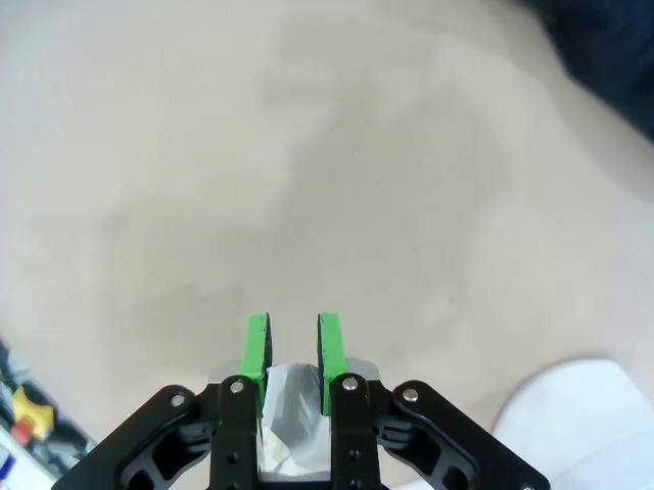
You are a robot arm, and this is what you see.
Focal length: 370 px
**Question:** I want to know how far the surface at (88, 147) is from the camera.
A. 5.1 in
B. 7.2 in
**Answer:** B

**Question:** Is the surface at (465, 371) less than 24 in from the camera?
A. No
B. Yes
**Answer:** B

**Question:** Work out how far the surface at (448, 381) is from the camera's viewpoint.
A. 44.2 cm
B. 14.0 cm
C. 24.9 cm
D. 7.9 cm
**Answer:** C

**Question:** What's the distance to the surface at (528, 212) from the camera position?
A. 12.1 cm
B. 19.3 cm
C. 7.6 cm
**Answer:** B

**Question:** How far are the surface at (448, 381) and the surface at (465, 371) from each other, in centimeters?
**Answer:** 1.5 cm

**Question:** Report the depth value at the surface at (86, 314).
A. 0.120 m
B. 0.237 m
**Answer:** B

